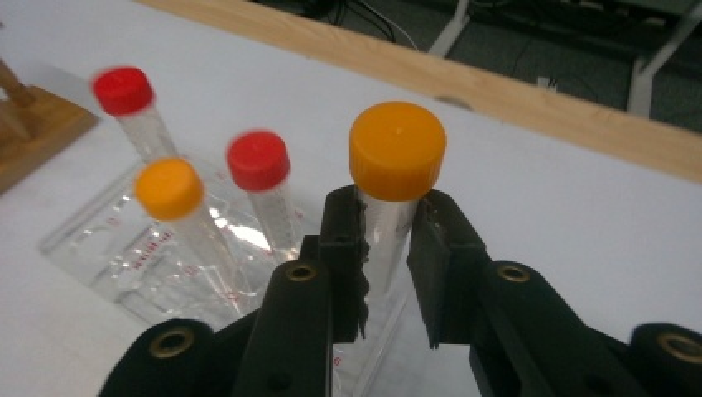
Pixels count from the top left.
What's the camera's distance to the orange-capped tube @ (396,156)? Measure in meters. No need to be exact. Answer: 0.06 meters.
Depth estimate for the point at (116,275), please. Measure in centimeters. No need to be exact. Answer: 23 centimeters from the camera.
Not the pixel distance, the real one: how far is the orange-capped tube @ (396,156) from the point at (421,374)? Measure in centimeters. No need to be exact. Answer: They're about 18 centimeters apart.
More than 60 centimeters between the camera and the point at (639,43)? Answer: yes
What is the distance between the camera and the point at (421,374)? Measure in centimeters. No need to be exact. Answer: Estimated at 20 centimeters.
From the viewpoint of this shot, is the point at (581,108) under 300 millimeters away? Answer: no
